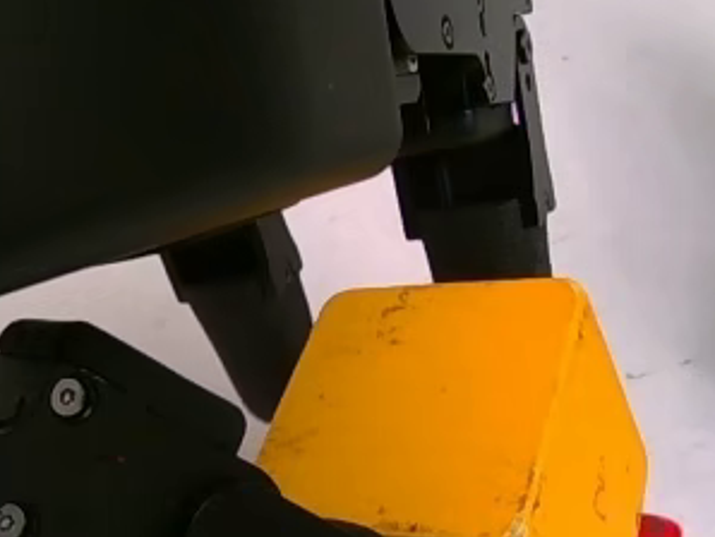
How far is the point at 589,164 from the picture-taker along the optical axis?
0.337 meters

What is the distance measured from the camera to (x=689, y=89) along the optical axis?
0.351 m

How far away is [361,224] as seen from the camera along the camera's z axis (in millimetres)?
339

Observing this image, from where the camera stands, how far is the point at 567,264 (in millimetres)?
312

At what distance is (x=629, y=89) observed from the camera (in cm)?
35.6

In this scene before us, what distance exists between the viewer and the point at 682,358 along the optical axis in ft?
0.923

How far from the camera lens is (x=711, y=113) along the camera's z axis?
1.119 feet

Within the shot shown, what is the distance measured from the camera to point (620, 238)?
1.029 ft
